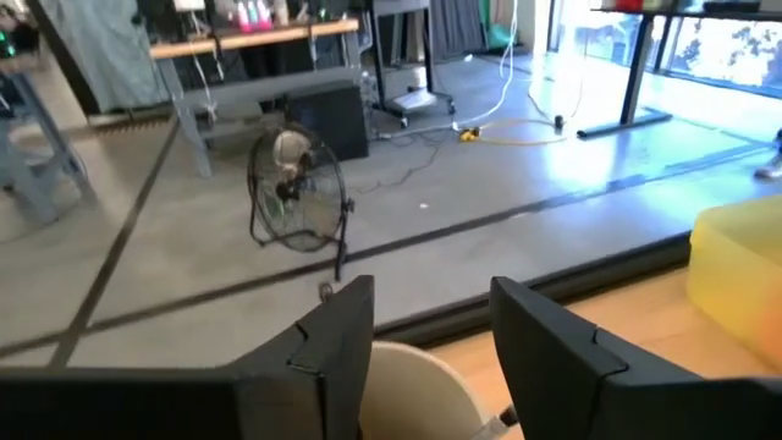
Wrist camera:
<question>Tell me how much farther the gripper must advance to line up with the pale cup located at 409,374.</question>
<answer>approximately 1.0 inches</answer>
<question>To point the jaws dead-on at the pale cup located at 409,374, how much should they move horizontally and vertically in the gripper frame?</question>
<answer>left 0.2 inches, down 2.0 inches</answer>
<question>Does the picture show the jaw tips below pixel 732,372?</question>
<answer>no</answer>
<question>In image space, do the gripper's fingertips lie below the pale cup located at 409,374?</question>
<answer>no</answer>
